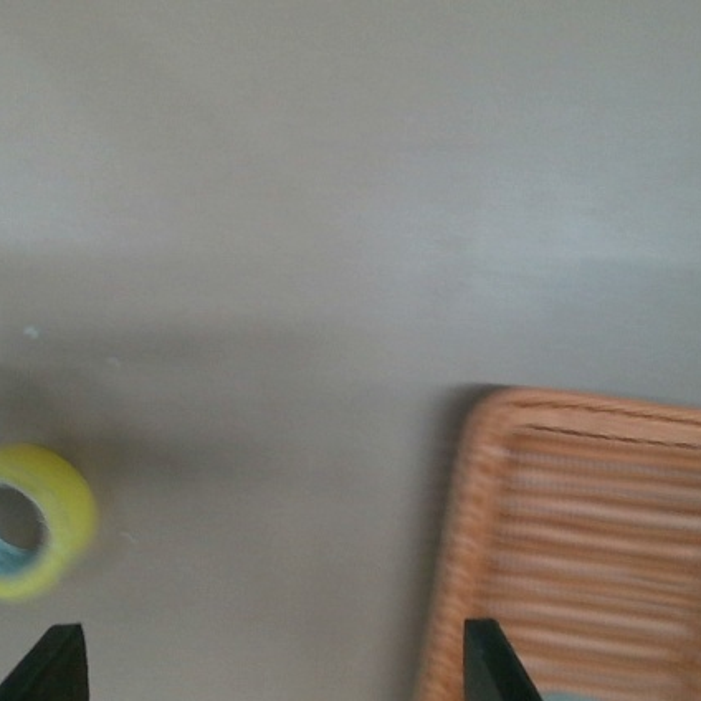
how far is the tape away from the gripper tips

~38.4 cm.

